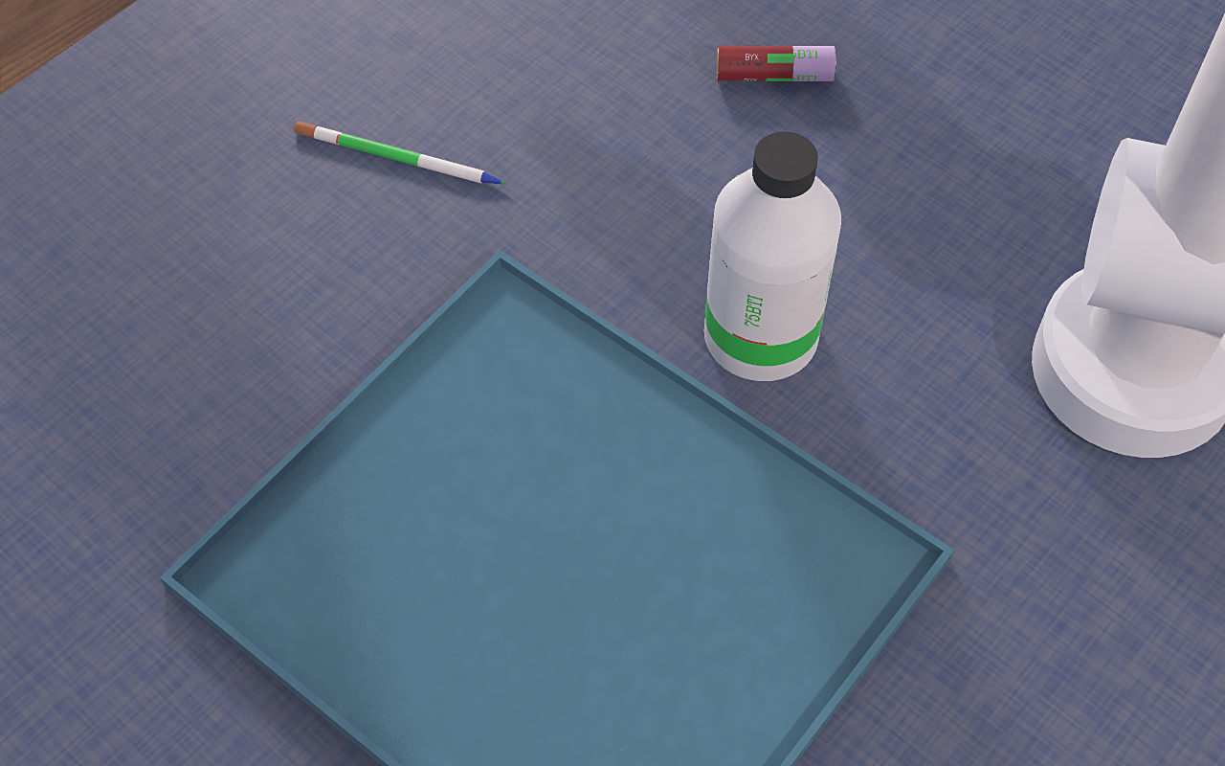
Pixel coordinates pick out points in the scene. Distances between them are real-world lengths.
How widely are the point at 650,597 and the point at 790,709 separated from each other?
8.7 centimetres

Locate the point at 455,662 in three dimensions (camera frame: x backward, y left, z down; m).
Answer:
(-0.786, 0.076, 0.134)

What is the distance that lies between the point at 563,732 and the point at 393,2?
0.492m

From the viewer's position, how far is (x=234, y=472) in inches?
33.27

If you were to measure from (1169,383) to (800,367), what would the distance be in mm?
188

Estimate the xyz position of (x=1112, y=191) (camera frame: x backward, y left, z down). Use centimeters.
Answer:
(-77.9, -23.9, -9.2)

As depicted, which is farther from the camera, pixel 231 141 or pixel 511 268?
pixel 231 141

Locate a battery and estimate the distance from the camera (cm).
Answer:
(776, 63), 97.2 cm

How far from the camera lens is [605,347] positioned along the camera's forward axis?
0.883 m

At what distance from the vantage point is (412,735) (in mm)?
767

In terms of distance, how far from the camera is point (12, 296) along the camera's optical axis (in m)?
0.904

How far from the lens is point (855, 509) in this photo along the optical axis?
83.0 cm

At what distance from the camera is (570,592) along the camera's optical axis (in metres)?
0.806

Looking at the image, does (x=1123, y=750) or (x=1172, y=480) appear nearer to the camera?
(x=1123, y=750)

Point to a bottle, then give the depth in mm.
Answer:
[771, 261], 787 mm

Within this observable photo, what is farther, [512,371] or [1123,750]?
[512,371]

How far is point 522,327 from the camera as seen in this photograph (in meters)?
0.890

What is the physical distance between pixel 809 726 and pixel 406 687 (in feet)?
0.631

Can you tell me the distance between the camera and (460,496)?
32.85 inches
